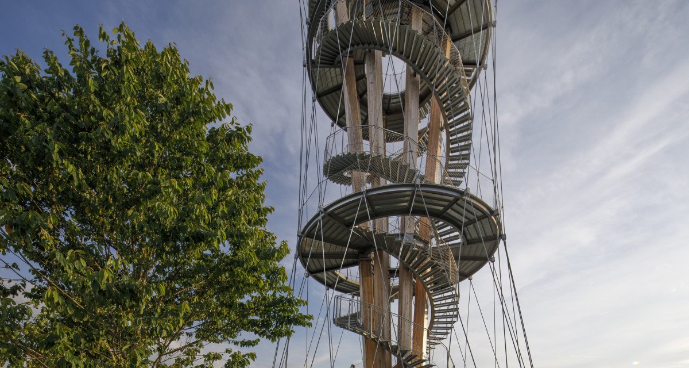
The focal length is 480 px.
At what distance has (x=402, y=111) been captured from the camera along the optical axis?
69.7ft

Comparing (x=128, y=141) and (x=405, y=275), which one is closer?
(x=128, y=141)

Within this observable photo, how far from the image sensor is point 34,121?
701cm

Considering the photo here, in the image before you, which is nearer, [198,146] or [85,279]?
[85,279]

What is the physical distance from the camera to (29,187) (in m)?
7.03

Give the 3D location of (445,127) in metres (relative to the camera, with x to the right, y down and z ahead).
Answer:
(3.65, -2.02, 17.33)

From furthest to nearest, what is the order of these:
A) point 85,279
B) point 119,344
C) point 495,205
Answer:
point 495,205 → point 119,344 → point 85,279

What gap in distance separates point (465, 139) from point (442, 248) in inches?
156

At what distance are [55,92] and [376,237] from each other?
10.9 metres

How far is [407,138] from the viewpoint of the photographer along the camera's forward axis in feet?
53.8

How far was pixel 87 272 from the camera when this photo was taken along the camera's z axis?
6516 mm

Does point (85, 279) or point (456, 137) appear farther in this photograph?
point (456, 137)

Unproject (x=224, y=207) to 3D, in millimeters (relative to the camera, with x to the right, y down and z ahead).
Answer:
(-2031, 404, 8164)

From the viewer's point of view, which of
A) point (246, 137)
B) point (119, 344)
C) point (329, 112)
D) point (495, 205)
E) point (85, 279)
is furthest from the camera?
point (329, 112)

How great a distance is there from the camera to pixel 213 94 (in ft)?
30.8

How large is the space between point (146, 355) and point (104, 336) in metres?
0.72

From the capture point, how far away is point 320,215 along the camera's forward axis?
14586 millimetres

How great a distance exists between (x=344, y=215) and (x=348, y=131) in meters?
3.57

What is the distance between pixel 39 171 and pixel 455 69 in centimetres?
1289

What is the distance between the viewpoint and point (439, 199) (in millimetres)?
14031

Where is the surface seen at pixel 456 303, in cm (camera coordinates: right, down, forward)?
(378, 404, 1630)

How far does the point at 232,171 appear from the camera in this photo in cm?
998

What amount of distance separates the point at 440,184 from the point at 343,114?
9.13m
